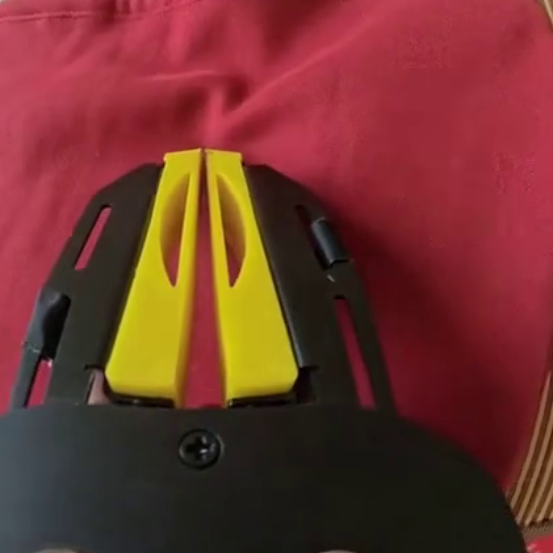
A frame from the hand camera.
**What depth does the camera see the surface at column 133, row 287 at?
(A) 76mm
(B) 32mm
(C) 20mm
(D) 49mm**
A

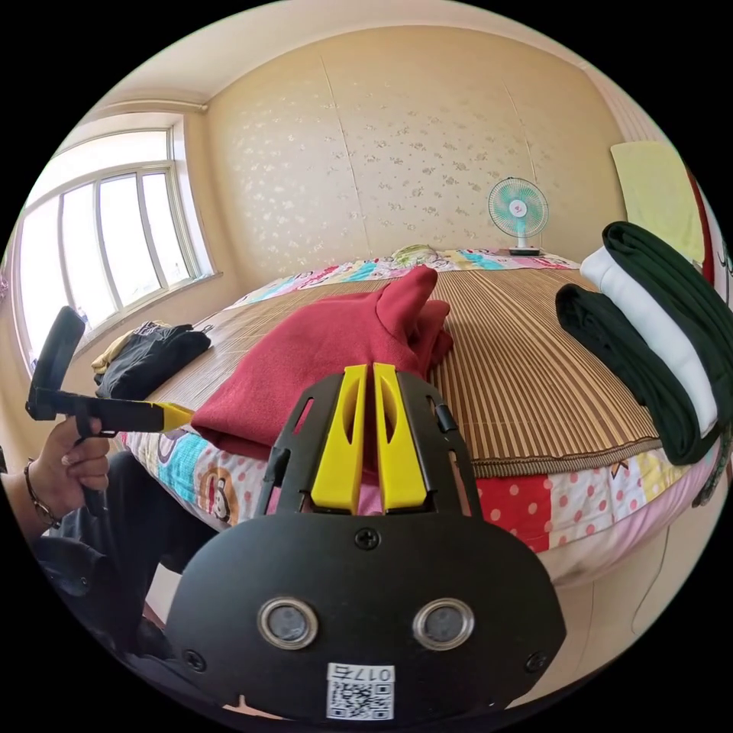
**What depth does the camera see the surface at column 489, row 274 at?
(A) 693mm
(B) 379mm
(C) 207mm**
A

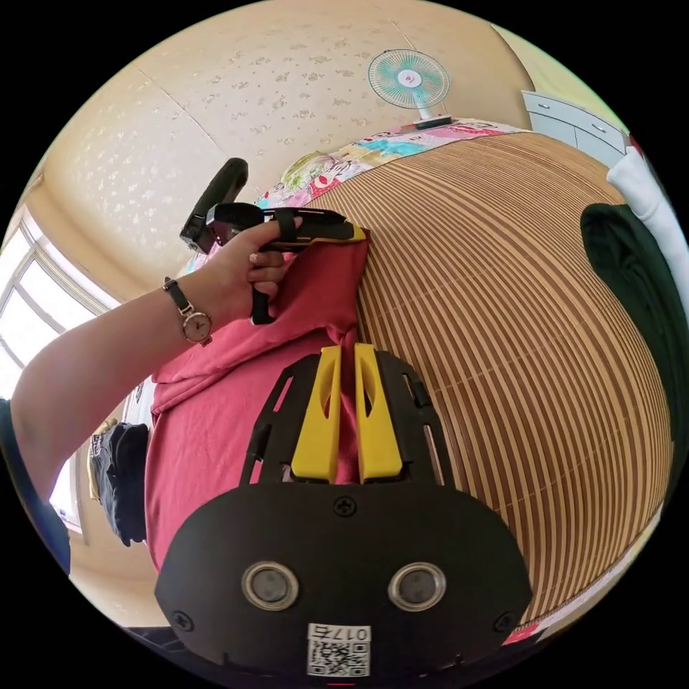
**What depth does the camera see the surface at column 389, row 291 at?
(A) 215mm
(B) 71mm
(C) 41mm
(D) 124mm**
A

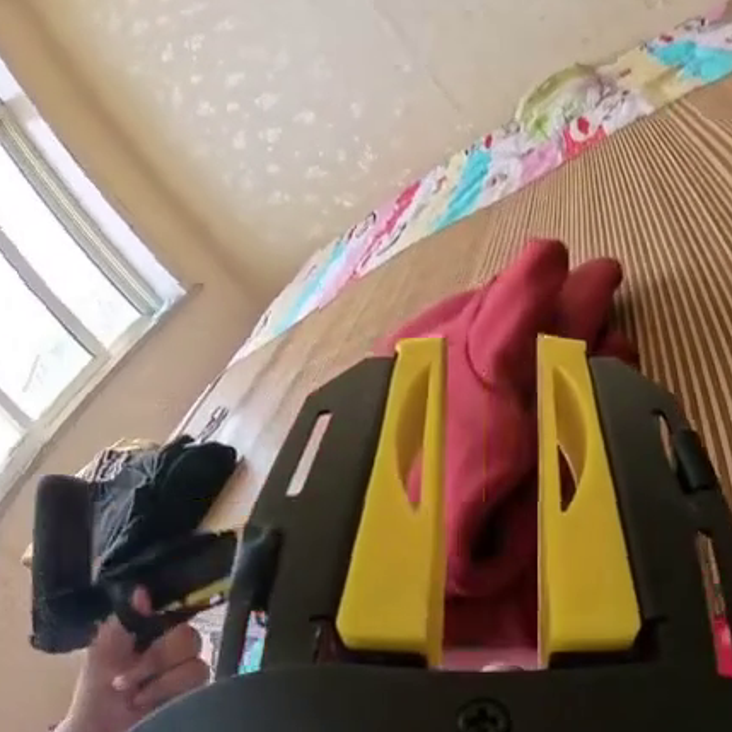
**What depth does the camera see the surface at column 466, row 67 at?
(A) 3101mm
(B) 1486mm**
B

